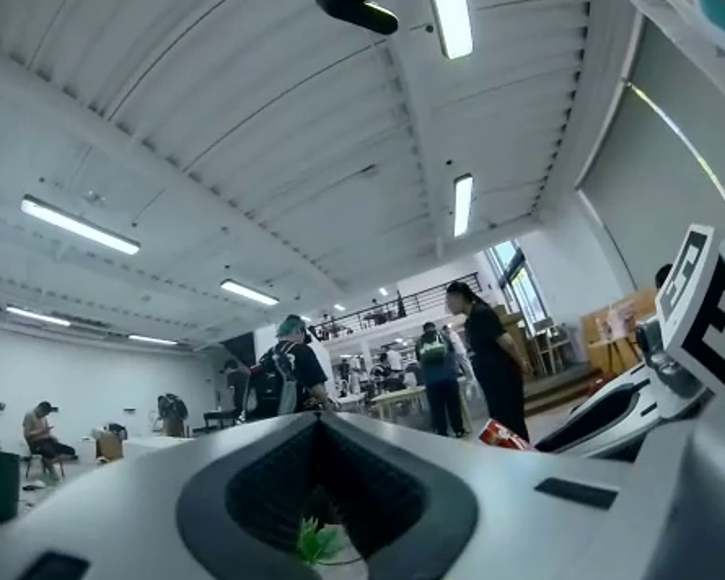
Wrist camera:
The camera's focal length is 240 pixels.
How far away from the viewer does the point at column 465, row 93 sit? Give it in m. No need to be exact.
The point at column 465, row 93 sits about 1.8 metres away.

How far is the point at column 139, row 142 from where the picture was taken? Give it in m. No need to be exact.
The point at column 139, row 142 sits about 1.2 metres away.

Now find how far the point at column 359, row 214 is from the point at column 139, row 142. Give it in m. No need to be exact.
~2.4 metres

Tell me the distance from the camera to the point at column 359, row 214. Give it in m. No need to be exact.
That's 3.0 metres.

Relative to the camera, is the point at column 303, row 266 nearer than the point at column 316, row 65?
No

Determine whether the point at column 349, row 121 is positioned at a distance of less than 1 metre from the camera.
No

